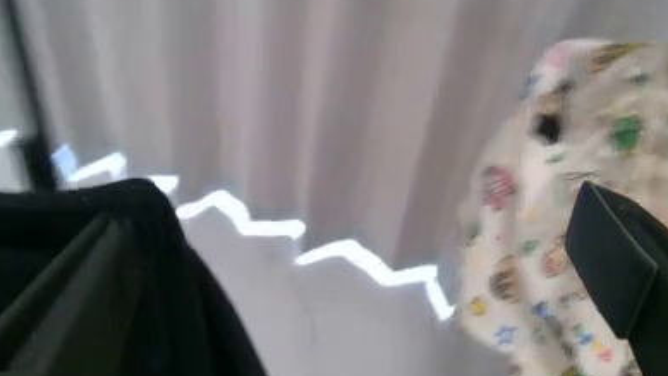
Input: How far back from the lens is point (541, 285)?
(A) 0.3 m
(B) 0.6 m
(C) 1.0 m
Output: (B) 0.6 m
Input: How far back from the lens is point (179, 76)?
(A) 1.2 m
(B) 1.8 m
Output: (A) 1.2 m
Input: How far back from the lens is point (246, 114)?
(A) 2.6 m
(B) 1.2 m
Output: (B) 1.2 m
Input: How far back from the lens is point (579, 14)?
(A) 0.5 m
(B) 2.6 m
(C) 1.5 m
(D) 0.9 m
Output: (D) 0.9 m
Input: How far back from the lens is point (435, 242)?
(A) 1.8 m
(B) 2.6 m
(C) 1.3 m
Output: (C) 1.3 m
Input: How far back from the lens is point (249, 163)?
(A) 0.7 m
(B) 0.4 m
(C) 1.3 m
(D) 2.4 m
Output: (C) 1.3 m
